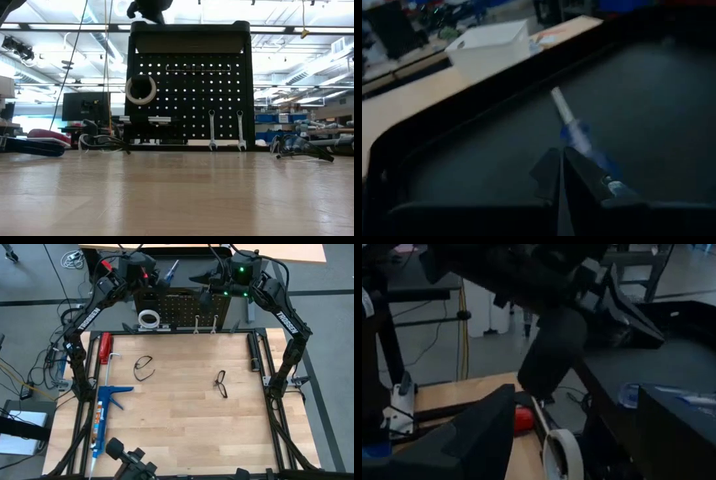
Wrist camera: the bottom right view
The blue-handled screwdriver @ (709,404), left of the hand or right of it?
For the blue-handled screwdriver @ (709,404), it's right.
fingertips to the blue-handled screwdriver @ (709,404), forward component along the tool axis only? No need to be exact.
0.14 m ahead.
